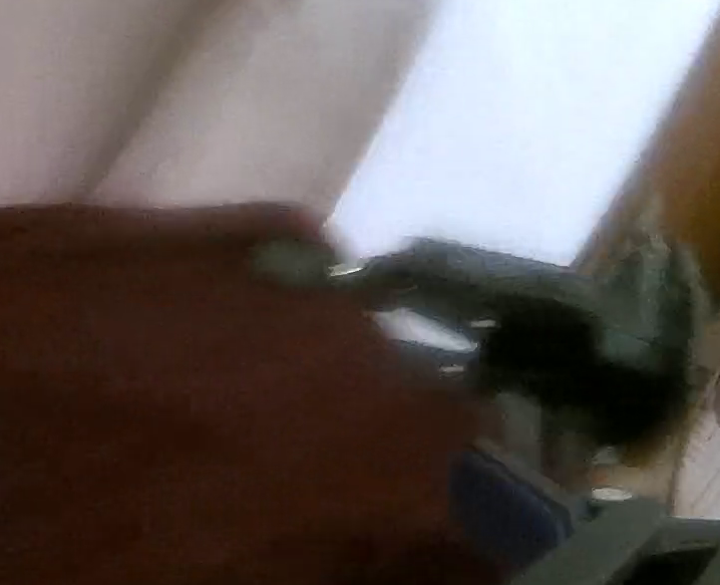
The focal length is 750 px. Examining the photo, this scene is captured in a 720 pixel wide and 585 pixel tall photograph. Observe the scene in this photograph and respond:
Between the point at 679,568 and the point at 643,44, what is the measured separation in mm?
958

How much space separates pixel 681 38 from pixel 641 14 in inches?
4.58

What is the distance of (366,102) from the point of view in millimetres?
692

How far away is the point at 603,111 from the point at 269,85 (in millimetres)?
492

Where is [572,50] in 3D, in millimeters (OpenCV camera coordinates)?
(256, -275, 836)

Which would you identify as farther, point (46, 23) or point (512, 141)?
point (512, 141)

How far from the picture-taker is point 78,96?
537 mm

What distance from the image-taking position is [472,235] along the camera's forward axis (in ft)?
2.86

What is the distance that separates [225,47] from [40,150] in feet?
0.54

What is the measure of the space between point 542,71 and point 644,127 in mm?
251

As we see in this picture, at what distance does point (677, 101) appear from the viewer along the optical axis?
1.01 m

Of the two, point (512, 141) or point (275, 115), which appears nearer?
point (275, 115)

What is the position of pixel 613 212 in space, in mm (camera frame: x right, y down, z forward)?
(360, -109, 1028)

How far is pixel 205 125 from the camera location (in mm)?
590

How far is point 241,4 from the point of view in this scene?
22.10 inches

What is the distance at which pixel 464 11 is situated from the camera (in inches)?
28.35

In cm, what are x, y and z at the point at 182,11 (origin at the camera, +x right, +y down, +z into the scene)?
(-13.3, -22.0, 55.4)

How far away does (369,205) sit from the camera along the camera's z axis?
755 mm

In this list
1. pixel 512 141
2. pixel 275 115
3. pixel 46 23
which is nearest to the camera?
pixel 46 23

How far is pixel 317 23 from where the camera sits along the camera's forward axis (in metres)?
0.62

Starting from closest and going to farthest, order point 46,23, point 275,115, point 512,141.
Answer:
point 46,23 < point 275,115 < point 512,141

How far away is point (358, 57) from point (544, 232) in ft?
1.29
